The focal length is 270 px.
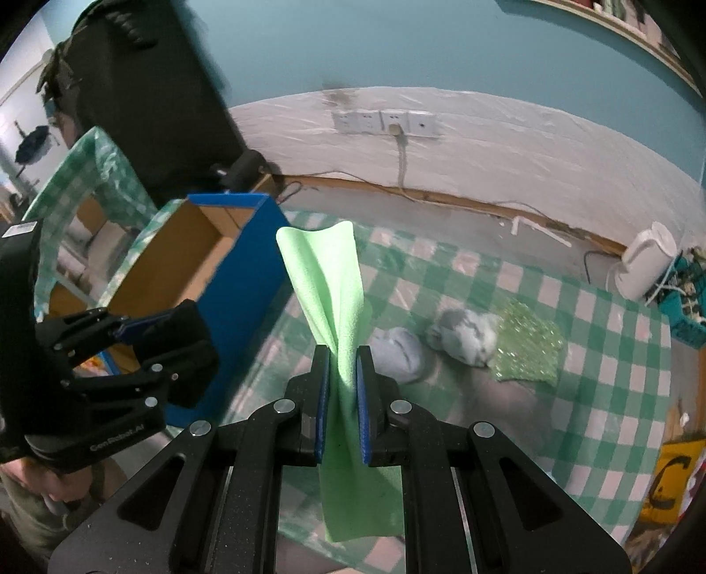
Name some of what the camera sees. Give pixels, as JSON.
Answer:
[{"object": "white plastic electric kettle", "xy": [645, 261]}]

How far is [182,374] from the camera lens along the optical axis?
0.146 m

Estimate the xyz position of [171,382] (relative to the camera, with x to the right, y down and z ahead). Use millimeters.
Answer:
(-104, 59, 136)

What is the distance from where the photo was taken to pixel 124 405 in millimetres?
90

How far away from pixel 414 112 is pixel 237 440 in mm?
829

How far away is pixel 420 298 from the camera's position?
1.056 ft

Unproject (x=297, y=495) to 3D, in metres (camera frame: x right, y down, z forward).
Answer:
(-0.047, 0.223, 0.225)

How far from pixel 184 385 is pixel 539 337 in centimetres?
32.8

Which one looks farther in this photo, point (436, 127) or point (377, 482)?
point (436, 127)

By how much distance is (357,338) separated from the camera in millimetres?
127

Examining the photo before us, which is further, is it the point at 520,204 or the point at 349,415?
the point at 520,204

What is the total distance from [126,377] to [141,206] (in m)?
0.738

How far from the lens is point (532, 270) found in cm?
28.0

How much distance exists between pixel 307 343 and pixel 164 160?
91.3cm

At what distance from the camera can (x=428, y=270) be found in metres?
0.330

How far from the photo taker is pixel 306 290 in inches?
5.61

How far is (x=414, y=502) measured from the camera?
4.4 cm
